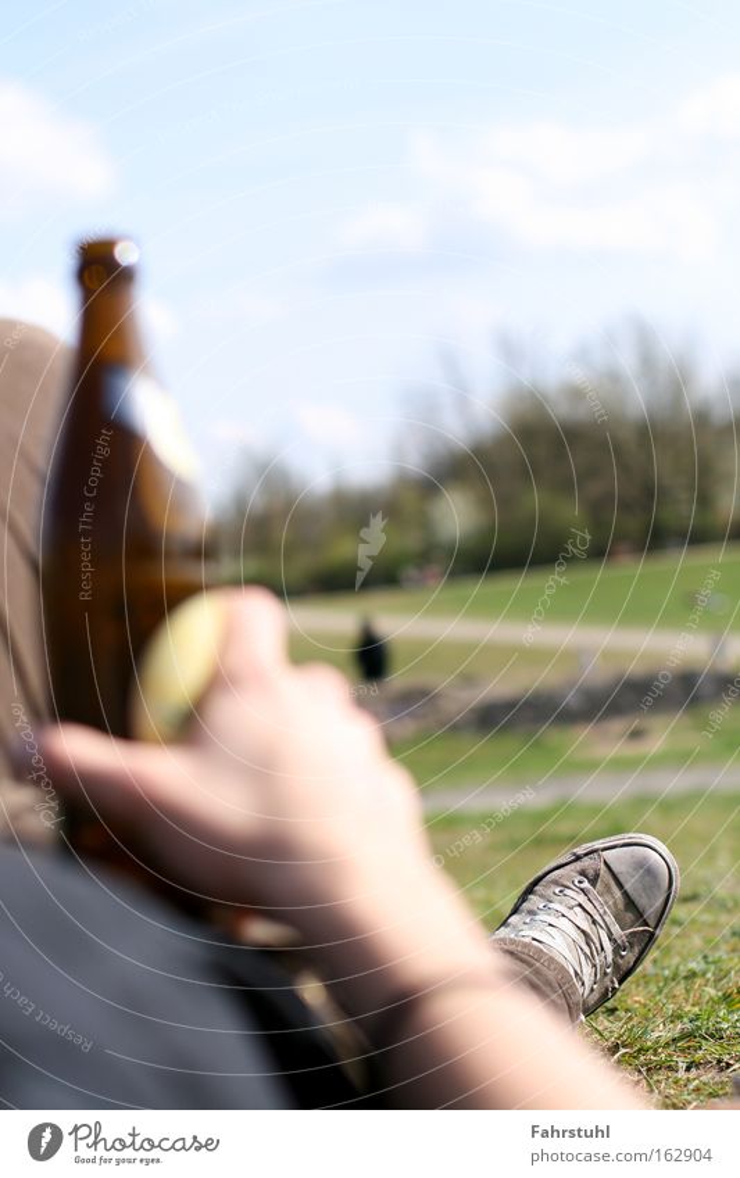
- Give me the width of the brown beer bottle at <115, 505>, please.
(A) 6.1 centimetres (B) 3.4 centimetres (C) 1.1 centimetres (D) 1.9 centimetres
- (A) 6.1 centimetres
